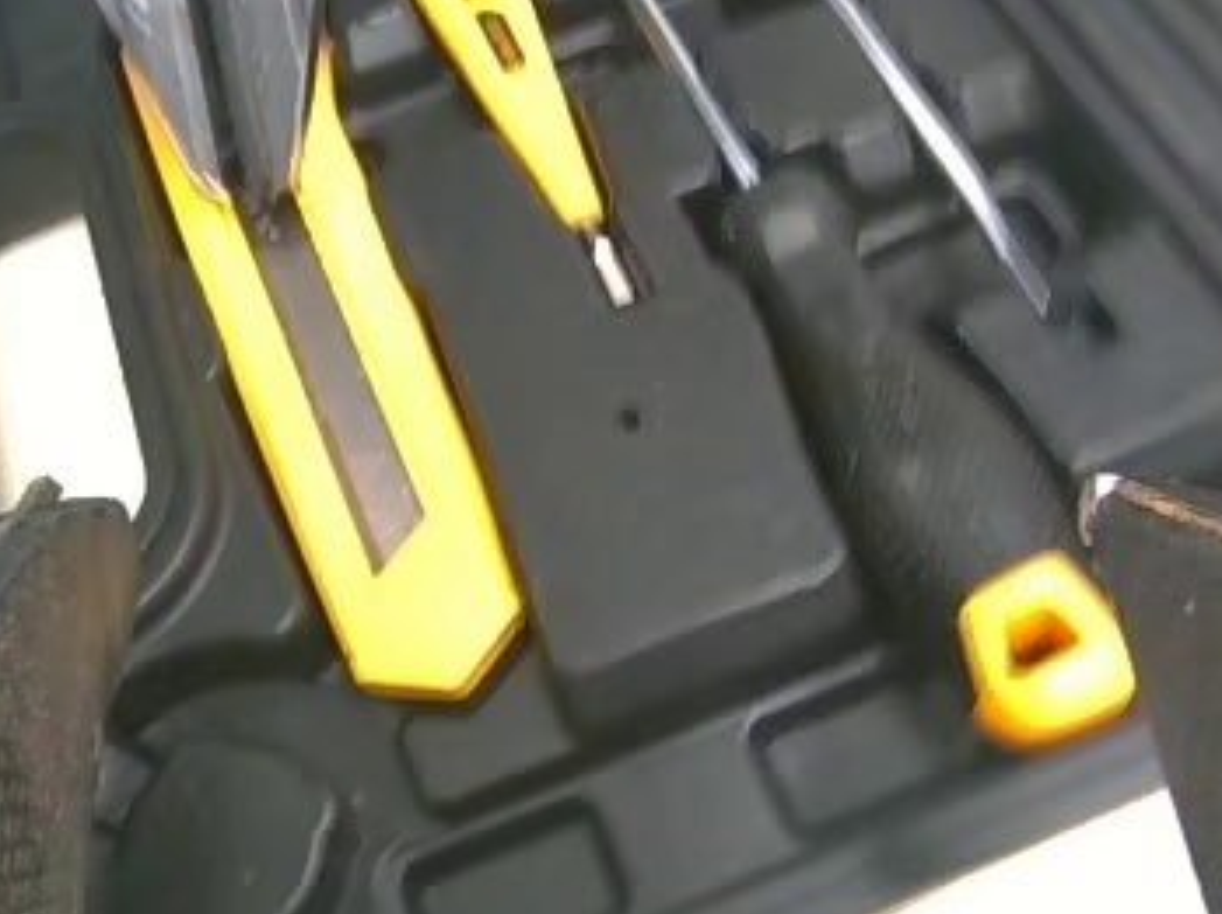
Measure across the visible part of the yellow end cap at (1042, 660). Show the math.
Physical span ≈ 2.0 cm
Opposite edges: (1007, 571), (1073, 737)
Span in pixels = √((1073 - 1007)² + (737 - 571)²) = 179 px
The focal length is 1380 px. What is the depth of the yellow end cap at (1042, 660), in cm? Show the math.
Depth = focal length × physical span / span in pixels = 1380 × 2.0 / 179 = 15.4 cm
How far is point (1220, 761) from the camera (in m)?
0.085
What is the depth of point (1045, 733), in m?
0.158
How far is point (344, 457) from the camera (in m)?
0.194
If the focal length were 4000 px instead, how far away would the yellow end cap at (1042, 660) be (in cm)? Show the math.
Depth = focal length × physical span / span in pixels = 4000 × 2.0 / 179 = 44.7 cm
